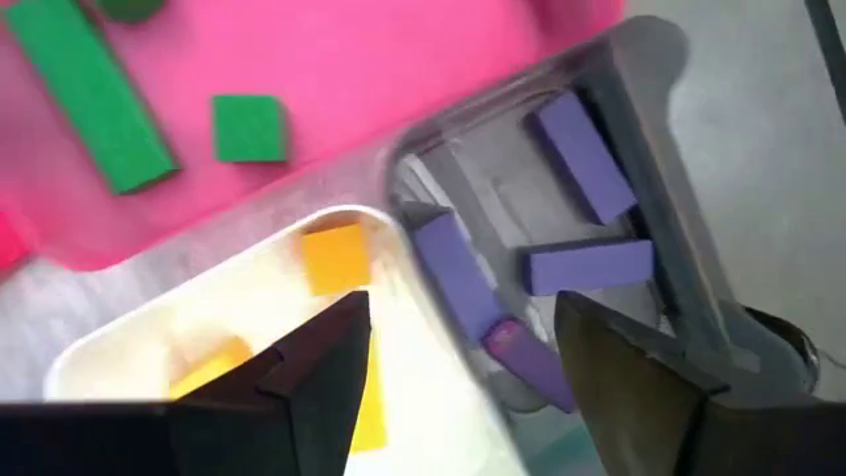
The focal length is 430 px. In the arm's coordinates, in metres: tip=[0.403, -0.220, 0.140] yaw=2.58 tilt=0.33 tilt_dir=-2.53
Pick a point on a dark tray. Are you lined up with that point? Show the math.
Dark tray: pixel (662, 265)
Where the gripper would land: (423, 271)
Offset right in the picture ≈ 0.150 m
Offset up in the picture ≈ -0.005 m
Picture right, in the arm's axes = (cos(yaw), sin(yaw)) = (cos(2.58), sin(2.58)) = (-0.846, 0.533)
Picture up, in the arm's axes = (-sin(yaw), cos(yaw)) = (-0.533, -0.846)
Move = offset right × picture right + offset up × picture up = 0.150 × (-0.846, 0.533) + (-0.005) × (-0.533, -0.846) = (-0.124, 0.084) m
New position = tip + move = (0.403, -0.220) + (-0.124, 0.084) = (0.279, -0.136) m
Length of the move = √((-0.124)² + 0.084²) = 0.150 m
Lined up (within 0.02 m)? 0.150 ≥ 0.02, so no
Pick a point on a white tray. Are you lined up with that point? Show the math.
White tray: pixel (172, 345)
Where the gripper would land: (423, 271)
Offset right in the picture ≈ -0.125 m
Offset up in the picture ≈ -0.044 m
Picture right, in the arm's axes = (cos(yaw), sin(yaw)) = (cos(2.58), sin(2.58)) = (-0.846, 0.533)
Picture up, in the arm's axes = (-sin(yaw), cos(yaw)) = (-0.533, -0.846)
Move = offset right × picture right + offset up × picture up = -0.125 × (-0.846, 0.533) + (-0.044) × (-0.533, -0.846) = (0.129, -0.029) m
New position = tip + move = (0.403, -0.220) + (0.129, -0.029) = (0.532, -0.249) m
Length of the move = √(0.129² + (-0.029)²) = 0.132 m
Lined up (within 0.02 m)? 0.132 ≥ 0.02, so no
